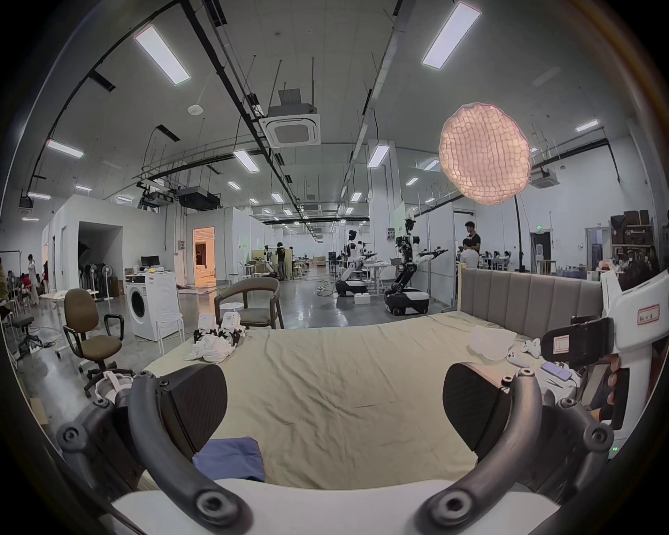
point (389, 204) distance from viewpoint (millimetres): 6379
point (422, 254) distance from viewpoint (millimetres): 2946
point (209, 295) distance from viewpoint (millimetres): 5128
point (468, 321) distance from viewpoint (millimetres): 1128
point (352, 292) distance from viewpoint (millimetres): 4357
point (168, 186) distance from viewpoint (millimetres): 5252
